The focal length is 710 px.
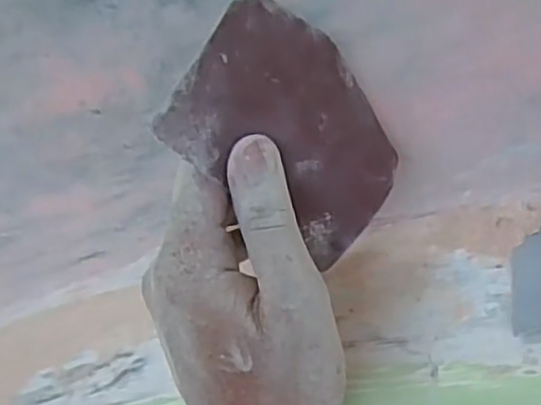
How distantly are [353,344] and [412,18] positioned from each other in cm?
14.0

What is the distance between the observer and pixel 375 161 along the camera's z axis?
0.302 m

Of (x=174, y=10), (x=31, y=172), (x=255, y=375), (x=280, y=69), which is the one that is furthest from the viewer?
(x=31, y=172)

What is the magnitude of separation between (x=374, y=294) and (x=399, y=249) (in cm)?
2.9

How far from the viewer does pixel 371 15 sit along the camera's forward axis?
0.978ft

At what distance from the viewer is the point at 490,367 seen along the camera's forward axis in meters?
0.280

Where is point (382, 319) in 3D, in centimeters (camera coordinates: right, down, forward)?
(5.0, 5.2, 31.4)

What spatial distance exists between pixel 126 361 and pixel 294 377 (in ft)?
0.458

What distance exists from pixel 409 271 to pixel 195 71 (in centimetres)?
13.8

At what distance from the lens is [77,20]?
327 mm

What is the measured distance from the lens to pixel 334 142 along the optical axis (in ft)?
0.956

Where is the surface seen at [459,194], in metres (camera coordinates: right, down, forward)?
(0.090, -0.004, 0.336)

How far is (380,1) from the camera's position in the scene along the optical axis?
295mm

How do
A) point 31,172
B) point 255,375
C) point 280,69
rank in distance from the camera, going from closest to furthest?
1. point 255,375
2. point 280,69
3. point 31,172

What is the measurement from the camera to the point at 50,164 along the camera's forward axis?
0.374m

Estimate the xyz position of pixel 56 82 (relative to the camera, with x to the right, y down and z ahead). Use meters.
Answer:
(-0.097, -0.054, 0.345)

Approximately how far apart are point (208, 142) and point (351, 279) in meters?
0.110

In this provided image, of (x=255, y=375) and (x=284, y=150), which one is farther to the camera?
(x=284, y=150)

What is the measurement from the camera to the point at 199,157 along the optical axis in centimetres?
27.0

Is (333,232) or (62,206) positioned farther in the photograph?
(62,206)

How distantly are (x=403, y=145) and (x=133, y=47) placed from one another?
5.01 inches

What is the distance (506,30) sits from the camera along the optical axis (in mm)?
290

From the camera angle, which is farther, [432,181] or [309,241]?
[432,181]
